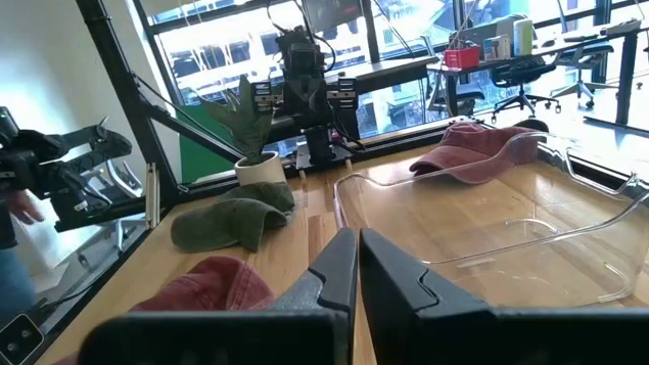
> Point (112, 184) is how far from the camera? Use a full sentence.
The camera depth at point (112, 184) is 0.870 m.
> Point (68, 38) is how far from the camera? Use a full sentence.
The camera depth at point (68, 38) is 2.991 m.
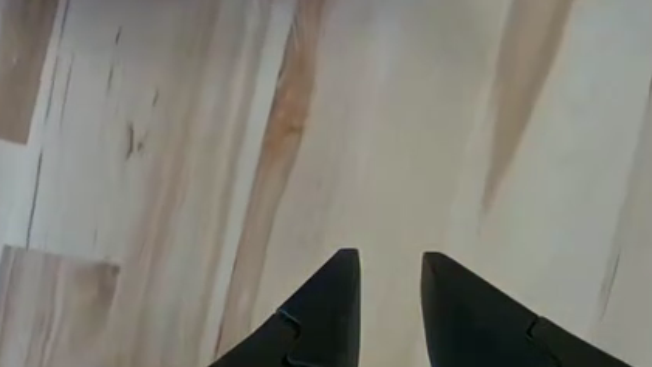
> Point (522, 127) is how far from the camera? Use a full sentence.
The camera depth at point (522, 127) is 0.236 m.
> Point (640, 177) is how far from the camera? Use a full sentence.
The camera depth at point (640, 177) is 0.246 m.
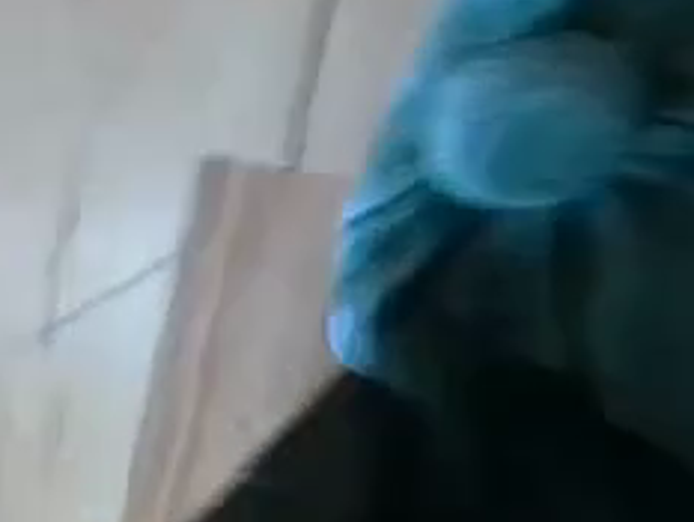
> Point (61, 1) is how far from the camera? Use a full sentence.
The camera depth at point (61, 1) is 0.072 m.
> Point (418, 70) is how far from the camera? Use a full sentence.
The camera depth at point (418, 70) is 0.078 m.
